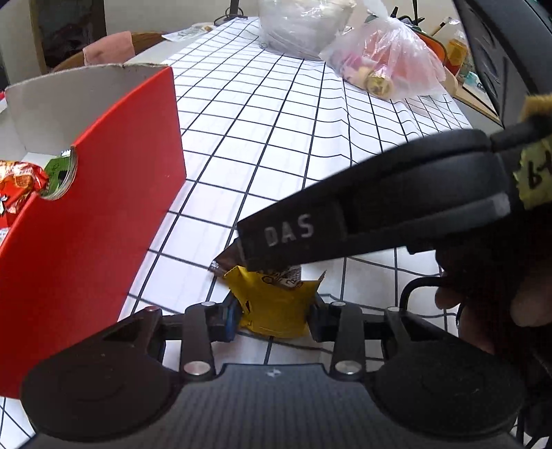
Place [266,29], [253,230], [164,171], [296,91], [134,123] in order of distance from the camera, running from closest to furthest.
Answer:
[253,230]
[134,123]
[164,171]
[296,91]
[266,29]

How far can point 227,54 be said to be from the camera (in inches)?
17.38

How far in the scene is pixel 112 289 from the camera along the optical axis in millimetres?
139

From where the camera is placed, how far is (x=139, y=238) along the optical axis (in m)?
0.166

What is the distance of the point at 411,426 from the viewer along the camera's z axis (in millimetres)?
36

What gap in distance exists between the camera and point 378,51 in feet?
1.116

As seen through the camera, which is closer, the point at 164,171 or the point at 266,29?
the point at 164,171

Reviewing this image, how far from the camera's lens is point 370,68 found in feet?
1.210

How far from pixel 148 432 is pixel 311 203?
6.6 cm

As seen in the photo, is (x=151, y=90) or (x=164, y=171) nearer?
(x=151, y=90)

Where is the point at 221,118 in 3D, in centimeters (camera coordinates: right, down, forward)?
(-6.3, -13.4, 28.8)

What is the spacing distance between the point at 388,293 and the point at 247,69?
0.419 m

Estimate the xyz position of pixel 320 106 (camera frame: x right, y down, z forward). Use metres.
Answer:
(0.068, -0.176, 0.334)

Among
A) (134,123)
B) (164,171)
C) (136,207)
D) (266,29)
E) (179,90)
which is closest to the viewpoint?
(134,123)

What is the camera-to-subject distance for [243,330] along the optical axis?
157 mm

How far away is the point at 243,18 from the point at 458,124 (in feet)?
2.168

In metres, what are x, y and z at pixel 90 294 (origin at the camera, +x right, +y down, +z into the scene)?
(-0.103, 0.036, 0.116)

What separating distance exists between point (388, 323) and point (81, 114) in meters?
0.282

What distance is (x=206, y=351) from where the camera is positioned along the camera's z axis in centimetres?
6.9

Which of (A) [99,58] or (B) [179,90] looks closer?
(B) [179,90]

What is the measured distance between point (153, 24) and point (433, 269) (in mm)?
1152

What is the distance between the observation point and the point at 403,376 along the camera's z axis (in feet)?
0.169

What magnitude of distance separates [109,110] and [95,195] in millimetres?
45
